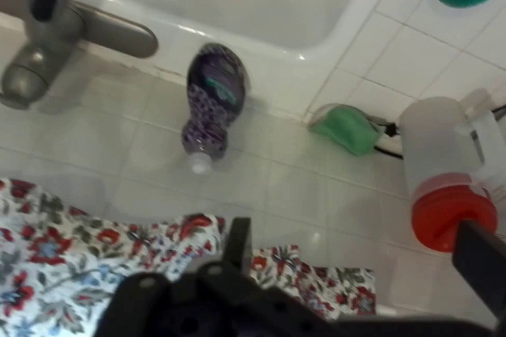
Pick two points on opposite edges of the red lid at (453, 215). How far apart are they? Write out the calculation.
Real span ≈ 11.6 cm
Edge pixels: (414, 233), (489, 199)
Span in pixels = √((489 - 414)² + (233 - 199)²) = 82 px
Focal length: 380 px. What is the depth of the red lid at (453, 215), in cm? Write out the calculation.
Depth = focal length × real span / span in pixels = 380 × 11.6 / 82 = 53.8 cm
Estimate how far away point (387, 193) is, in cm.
72.6
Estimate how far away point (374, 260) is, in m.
0.633
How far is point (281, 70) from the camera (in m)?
0.640
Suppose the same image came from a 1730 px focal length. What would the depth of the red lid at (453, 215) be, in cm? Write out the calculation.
Depth = focal length × real span / span in pixels = 1730 × 11.6 / 82 = 244.7 cm
